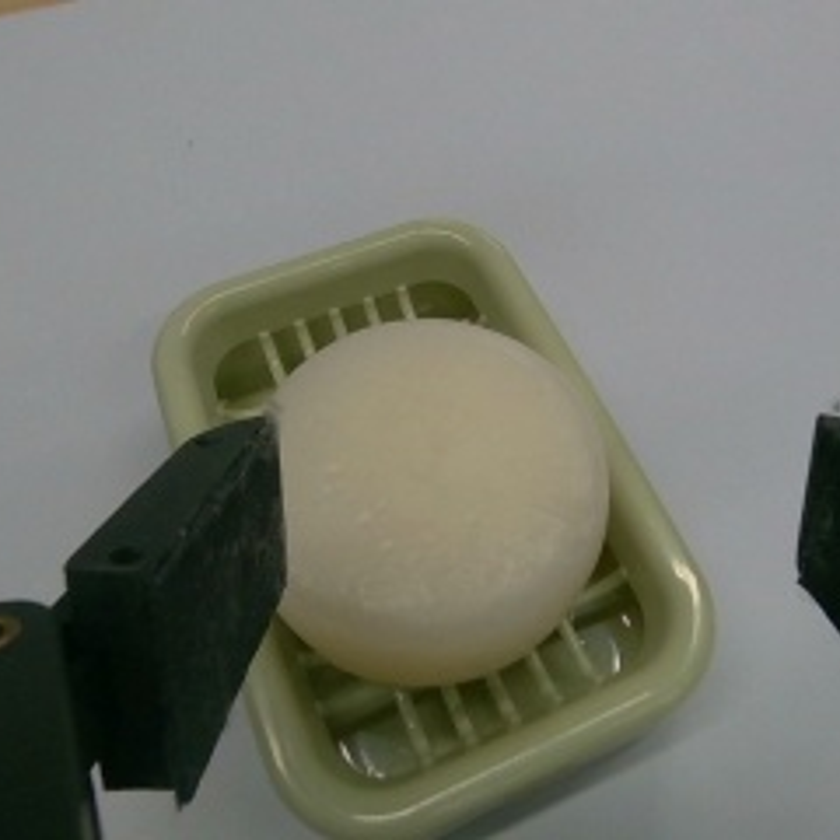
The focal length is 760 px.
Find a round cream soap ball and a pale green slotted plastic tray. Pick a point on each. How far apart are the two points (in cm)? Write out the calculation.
Round cream soap ball: pixel (495, 442), depth: about 13.5 cm
Pale green slotted plastic tray: pixel (393, 761), depth: about 13.7 cm
Offset across the image: about 6.0 cm
Depth offset = 13.7 - 13.5 = 0.2 cm
Straight-line distance = sqrt(offset across the image^2 + depth offset^2) = sqrt(6.0^2 + 0.2^2) = 6.0 cm
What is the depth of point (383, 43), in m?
0.26
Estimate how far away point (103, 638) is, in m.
0.07
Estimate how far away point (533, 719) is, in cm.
13.4
